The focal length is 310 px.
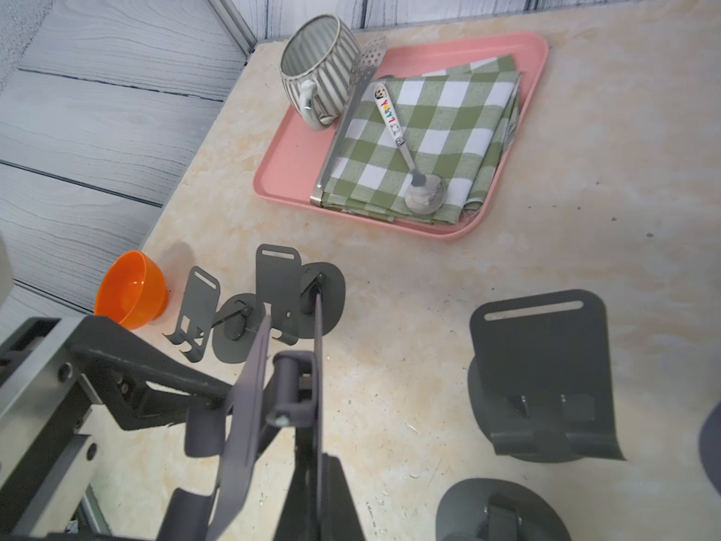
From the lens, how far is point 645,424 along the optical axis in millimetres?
215

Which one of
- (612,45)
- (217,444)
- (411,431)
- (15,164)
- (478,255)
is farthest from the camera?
(15,164)

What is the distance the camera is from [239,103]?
53.9cm

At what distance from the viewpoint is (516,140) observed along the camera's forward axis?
1.050 feet

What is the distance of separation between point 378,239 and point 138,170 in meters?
0.498

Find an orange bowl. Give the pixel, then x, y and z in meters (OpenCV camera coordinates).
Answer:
(129, 287), at (-0.349, 0.024, 0.429)

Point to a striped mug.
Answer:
[315, 63]

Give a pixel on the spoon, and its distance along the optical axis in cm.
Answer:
(390, 118), 35.3 cm

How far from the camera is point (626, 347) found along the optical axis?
0.763ft

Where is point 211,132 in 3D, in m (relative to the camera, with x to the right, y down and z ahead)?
(-0.271, -0.230, 0.544)

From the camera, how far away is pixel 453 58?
38.4 centimetres

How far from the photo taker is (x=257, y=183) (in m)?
0.432

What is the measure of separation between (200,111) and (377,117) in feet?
1.365

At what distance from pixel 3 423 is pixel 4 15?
0.589m

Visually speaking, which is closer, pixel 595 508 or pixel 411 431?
pixel 595 508

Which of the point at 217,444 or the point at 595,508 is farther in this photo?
the point at 595,508

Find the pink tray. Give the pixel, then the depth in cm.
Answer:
[282, 184], 41.8 cm

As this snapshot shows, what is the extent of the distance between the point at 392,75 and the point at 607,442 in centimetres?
39.2

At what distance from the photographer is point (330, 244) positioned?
0.354 metres

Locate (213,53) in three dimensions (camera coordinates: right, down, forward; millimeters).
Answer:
(-278, -379, 574)

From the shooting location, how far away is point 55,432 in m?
0.112

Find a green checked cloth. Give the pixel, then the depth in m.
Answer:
(435, 134), 0.340 m
